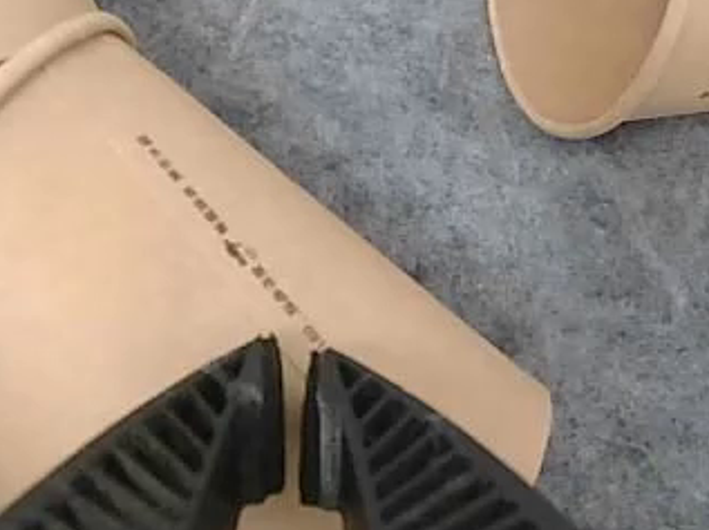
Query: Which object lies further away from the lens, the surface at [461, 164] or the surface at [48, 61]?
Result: surface at [461, 164]
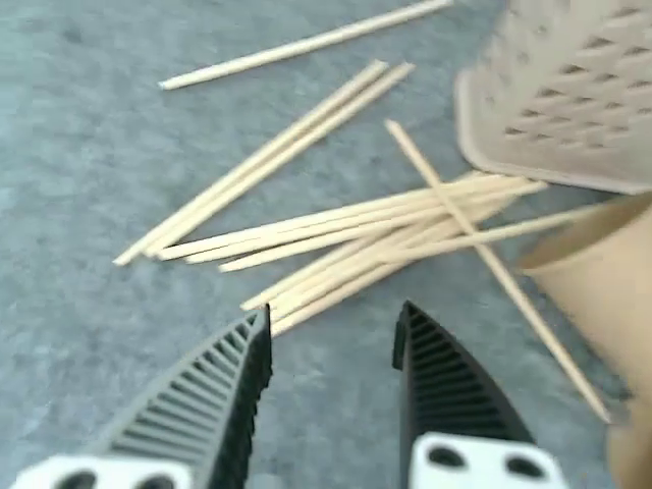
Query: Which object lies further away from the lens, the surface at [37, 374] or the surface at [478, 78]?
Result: surface at [478, 78]
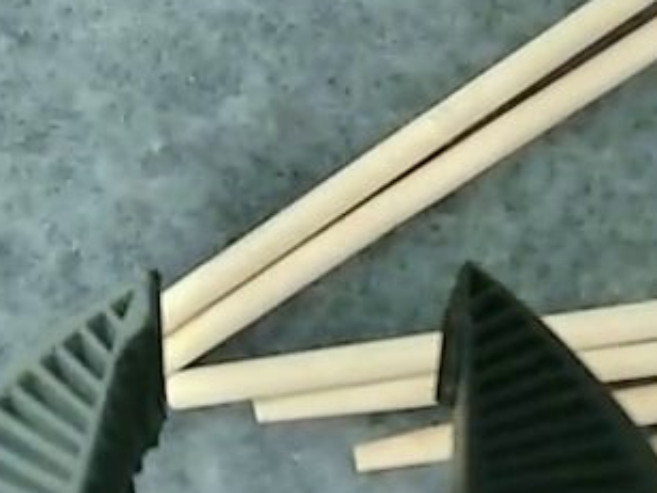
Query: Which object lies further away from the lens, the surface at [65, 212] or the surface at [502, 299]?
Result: surface at [65, 212]
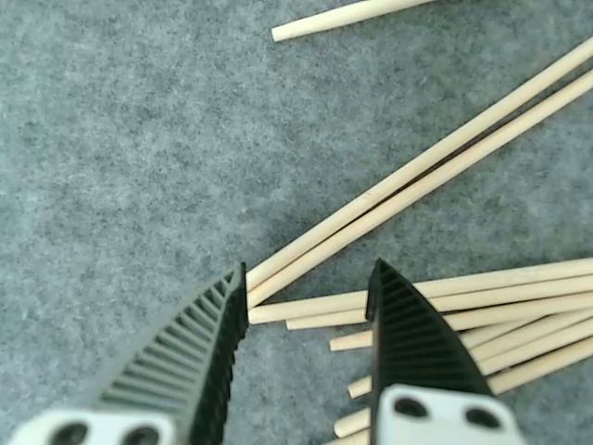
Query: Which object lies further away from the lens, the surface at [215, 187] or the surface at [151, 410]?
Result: surface at [215, 187]
